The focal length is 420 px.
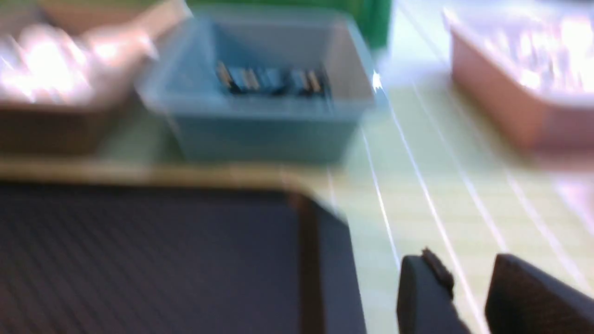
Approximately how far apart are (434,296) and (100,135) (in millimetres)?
384

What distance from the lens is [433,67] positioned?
0.57 meters

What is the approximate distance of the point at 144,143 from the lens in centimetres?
41.1

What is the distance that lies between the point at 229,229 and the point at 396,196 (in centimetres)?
14.6

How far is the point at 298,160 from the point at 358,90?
3.43 inches

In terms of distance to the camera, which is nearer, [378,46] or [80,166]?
[80,166]

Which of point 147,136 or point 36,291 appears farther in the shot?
point 147,136

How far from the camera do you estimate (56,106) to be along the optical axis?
0.34m

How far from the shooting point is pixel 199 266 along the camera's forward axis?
27.5 centimetres

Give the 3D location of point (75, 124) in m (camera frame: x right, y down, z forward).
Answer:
(-0.200, -0.045, 0.369)

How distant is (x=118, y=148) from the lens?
1.329 feet

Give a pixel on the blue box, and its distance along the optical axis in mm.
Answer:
[264,120], 359 mm

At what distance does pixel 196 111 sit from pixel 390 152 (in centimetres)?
18.9

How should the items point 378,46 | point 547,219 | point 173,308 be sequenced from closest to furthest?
point 173,308 → point 547,219 → point 378,46

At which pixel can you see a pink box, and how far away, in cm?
(510,102), 42.9 cm

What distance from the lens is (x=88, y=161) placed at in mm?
391

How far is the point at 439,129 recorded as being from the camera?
0.45 meters

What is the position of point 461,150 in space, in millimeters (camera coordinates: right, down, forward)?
(156, -24, 419)

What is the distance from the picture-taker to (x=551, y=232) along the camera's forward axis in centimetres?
33.1
